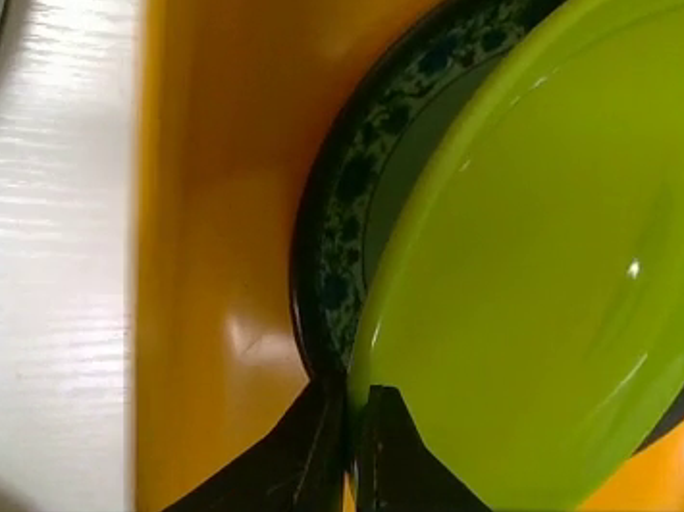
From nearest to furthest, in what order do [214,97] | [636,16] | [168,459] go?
[636,16]
[214,97]
[168,459]

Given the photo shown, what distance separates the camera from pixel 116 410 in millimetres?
211

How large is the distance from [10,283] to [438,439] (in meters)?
0.113

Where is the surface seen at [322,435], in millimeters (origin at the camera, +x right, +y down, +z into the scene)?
(-3, 26, 108)

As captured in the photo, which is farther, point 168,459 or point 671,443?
point 671,443

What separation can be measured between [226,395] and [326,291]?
0.045m

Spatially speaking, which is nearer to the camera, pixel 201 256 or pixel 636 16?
pixel 636 16

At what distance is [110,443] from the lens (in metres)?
0.214

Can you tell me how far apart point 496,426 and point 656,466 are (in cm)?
9.8

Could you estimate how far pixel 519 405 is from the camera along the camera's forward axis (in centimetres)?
20.1

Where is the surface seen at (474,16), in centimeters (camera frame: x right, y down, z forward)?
(3.2, -5.6, 18.1)

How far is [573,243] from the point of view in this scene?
191 mm

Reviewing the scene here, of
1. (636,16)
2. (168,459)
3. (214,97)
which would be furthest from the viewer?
(168,459)

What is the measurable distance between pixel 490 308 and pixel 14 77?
0.122 metres

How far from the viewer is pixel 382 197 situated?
187 mm

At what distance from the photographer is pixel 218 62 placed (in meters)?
0.180

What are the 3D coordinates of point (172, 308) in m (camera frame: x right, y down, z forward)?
(-0.044, 0.014, 0.200)

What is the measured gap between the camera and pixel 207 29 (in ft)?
0.581

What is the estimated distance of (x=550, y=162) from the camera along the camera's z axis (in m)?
0.176

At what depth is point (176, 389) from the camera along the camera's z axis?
0.209m

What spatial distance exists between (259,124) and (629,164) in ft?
0.304

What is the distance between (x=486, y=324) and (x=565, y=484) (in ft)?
0.205

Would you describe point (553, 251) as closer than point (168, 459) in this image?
Yes
